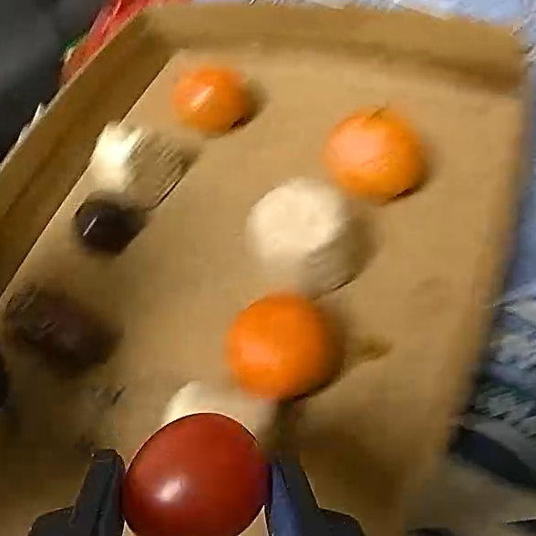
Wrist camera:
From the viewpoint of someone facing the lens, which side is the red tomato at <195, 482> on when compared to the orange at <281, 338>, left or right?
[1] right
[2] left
[1]
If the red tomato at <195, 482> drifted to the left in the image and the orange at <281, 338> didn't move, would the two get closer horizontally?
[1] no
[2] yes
[1]
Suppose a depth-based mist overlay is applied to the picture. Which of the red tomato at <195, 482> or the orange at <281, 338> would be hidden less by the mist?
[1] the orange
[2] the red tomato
[2]
